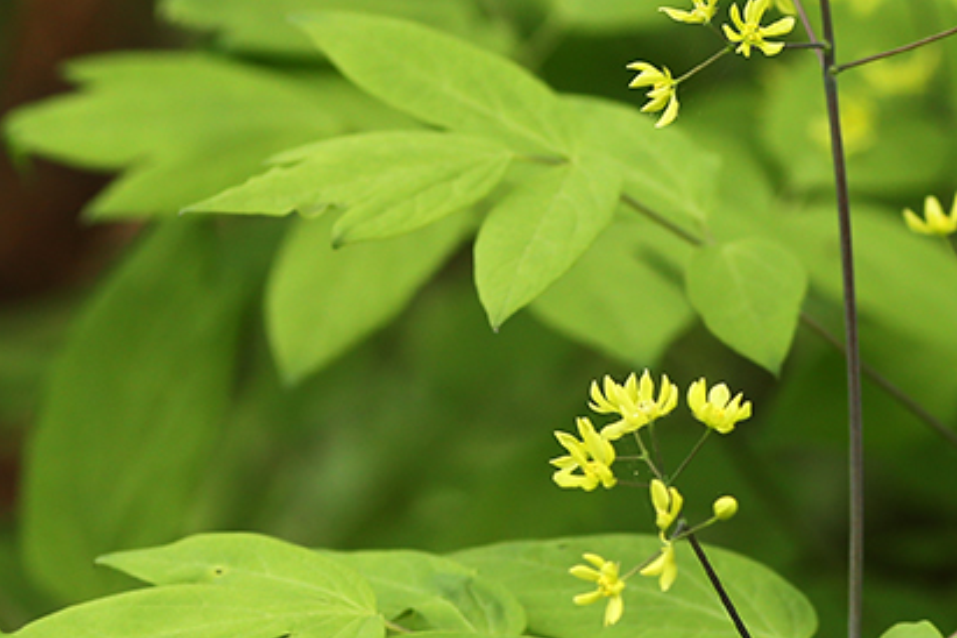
Operator: Could you check if the yellow flower cluster located at (601, 471) is closer to the camera than 80 cm? Answer in JSON.
Robot: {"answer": true}
Operator: Tell me the distance between the camera and the green leaf located at (187, 615). Answer in cm. Answer in JSON.
Robot: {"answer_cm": 41.4}
Operator: What is the depth value of point (189, 632) in cm? Answer in JSON.
Robot: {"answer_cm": 41.2}
Operator: Which has the larger distance to the camera, point (161, 94) or point (392, 164)? Answer in JSON.
Robot: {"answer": "point (161, 94)"}
